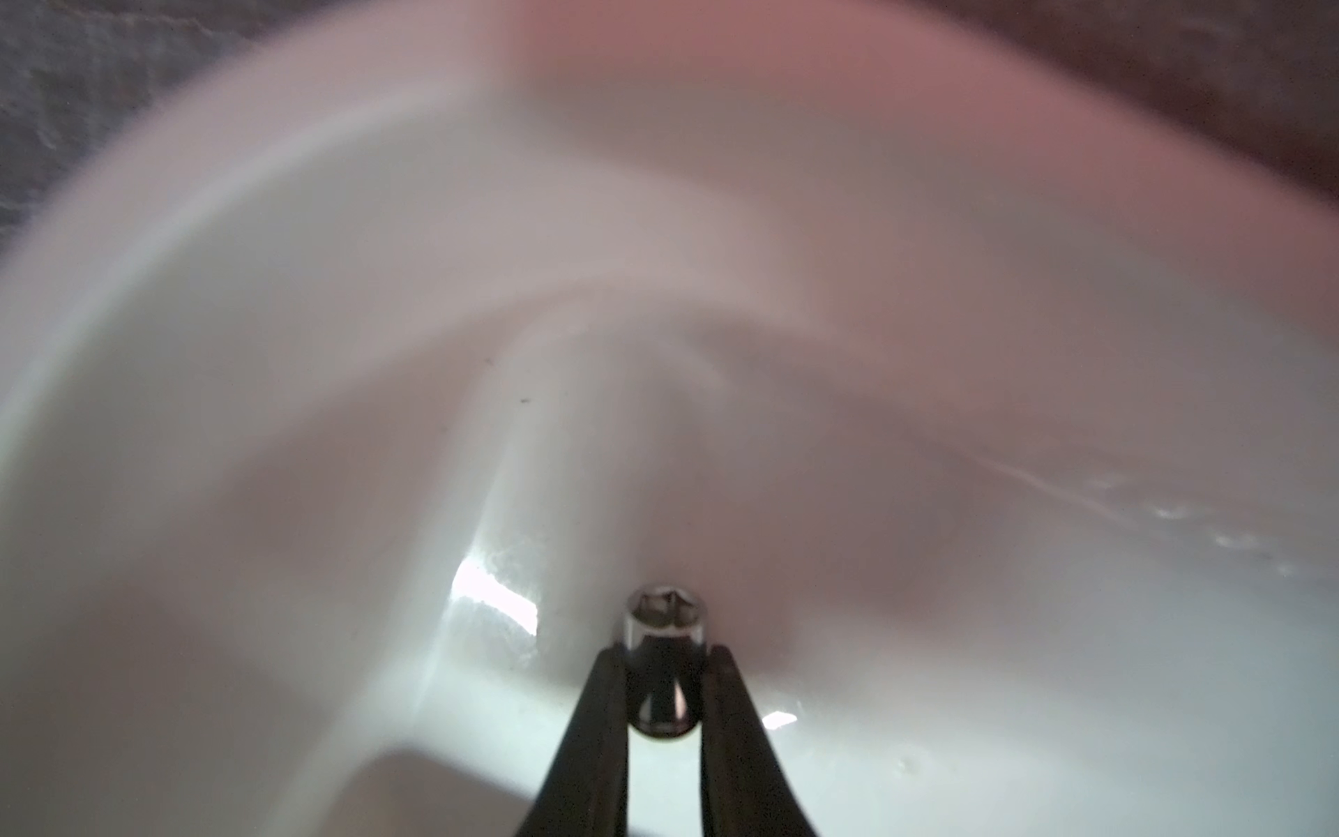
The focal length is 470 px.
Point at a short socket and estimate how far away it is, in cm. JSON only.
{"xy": [662, 614], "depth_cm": 9.0}
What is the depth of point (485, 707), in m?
0.100
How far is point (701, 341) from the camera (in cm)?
8.7
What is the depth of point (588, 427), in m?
0.090
